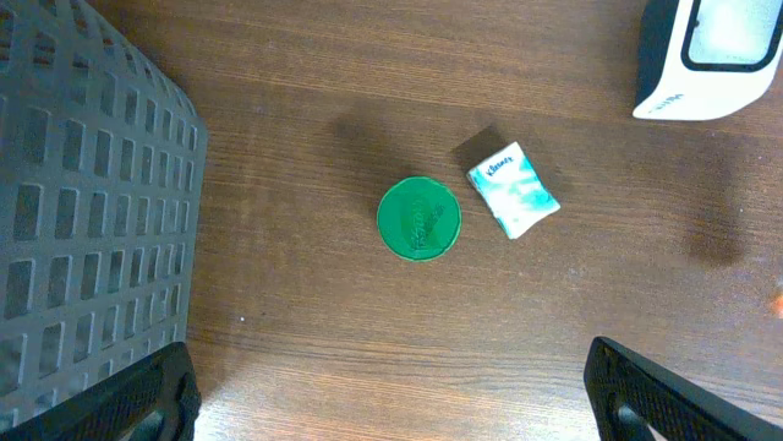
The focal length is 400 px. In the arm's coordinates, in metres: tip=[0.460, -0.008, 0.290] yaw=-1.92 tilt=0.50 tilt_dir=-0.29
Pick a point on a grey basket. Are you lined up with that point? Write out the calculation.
Grey basket: pixel (104, 132)
Where the gripper would land: (400, 270)
Offset right in the image ≈ -0.182 m
Offset up in the image ≈ 0.092 m
Image right, in the arm's axes = (cos(yaw), sin(yaw)) = (cos(-1.92), sin(-1.92)) = (-0.342, -0.940)
Image up, in the arm's axes = (-sin(yaw), cos(yaw)) = (0.940, -0.342)
Move = offset right × image right + offset up × image up = -0.182 × (-0.342, -0.940) + 0.092 × (0.940, -0.342) = (0.149, 0.140) m
New position = tip + move = (0.460, -0.008) + (0.149, 0.140) = (0.609, 0.132) m
Distance to move = √(0.149² + 0.140²) = 0.204 m
Lined up (within 0.02 m)? 0.204 ≥ 0.02, so no
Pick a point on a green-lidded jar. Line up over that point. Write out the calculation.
Green-lidded jar: pixel (420, 213)
Where the gripper would land: (400, 270)
Offset right in the image ≈ 0.015 m
Offset up in the image ≈ 0.050 m
Image right, in the arm's axes = (cos(yaw), sin(yaw)) = (cos(-1.92), sin(-1.92)) = (-0.342, -0.940)
Image up, in the arm's axes = (-sin(yaw), cos(yaw)) = (0.940, -0.342)
Move = offset right × image right + offset up × image up = 0.015 × (-0.342, -0.940) + 0.050 × (0.940, -0.342) = (0.042, -0.031) m
New position = tip + move = (0.460, -0.008) + (0.042, -0.031) = (0.502, -0.039) m
Distance to move = √(0.042² + (-0.031)²) = 0.052 m
Already lined up (within 0.02 m)? 0.052 ≥ 0.02, so no
